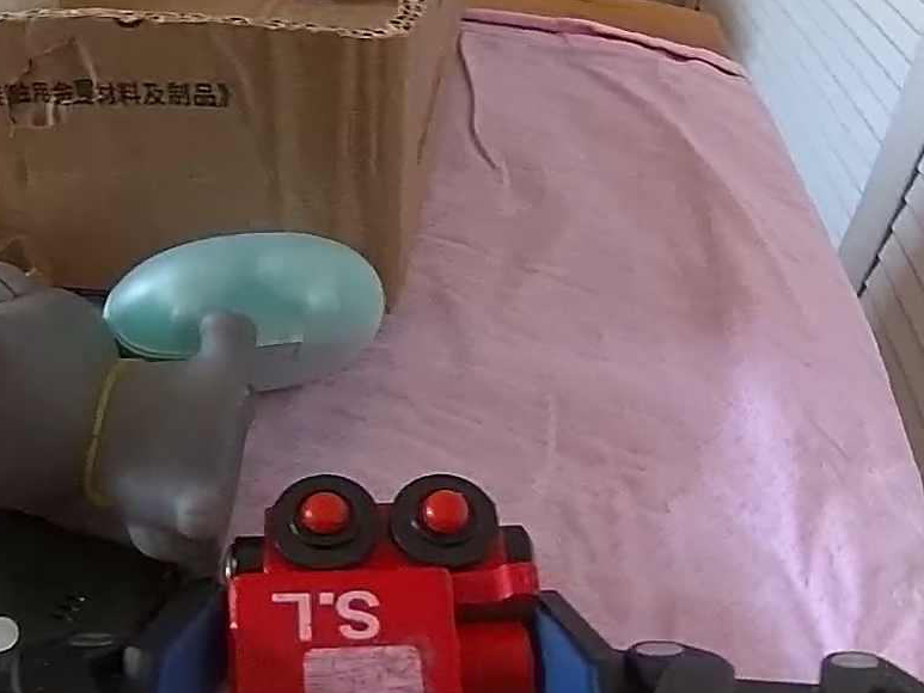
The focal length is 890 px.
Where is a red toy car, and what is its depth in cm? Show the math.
Position in the image: (378, 626)
Endpoints: (230, 632), (528, 626)
Size in the image = √((528 - 230)² + (632 - 626)²) = 298 px
Actual size ≈ 4.2 cm
Distance = focal length × actual size / size in the image = 890 × 4.2 / 298 = 12.5 cm
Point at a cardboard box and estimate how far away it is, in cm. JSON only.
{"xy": [152, 115], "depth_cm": 17.8}
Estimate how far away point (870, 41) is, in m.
0.610
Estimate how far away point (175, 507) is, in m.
0.145
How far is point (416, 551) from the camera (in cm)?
12.8
